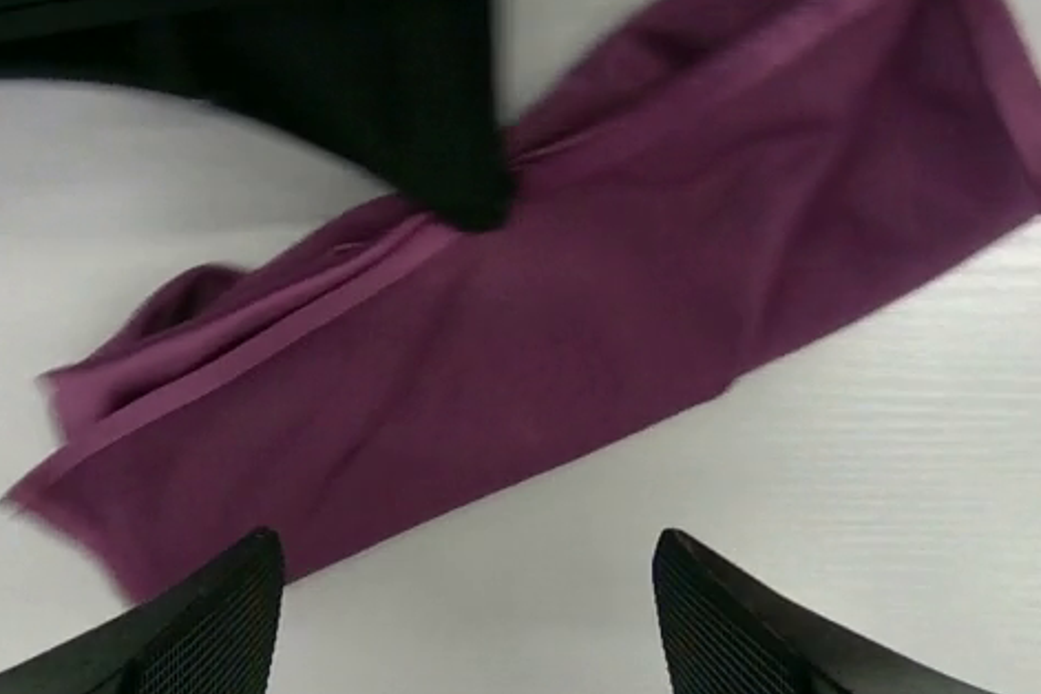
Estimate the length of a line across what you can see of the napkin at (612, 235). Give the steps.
True size ≈ 25.3 cm
Endpoints: (66, 536), (1011, 16)
Apparent size = √((1011 - 66)² + (536 - 16)²) = 1079 px
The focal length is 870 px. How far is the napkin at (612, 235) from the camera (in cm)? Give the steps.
Depth = focal length × true size / apparent size = 870 × 25.3 / 1079 = 20.4 cm
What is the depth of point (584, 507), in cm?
23.3
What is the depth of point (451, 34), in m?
0.159
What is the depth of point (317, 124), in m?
0.178
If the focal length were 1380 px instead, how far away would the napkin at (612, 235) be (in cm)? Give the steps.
Depth = focal length × true size / apparent size = 1380 × 25.3 / 1079 = 32.4 cm
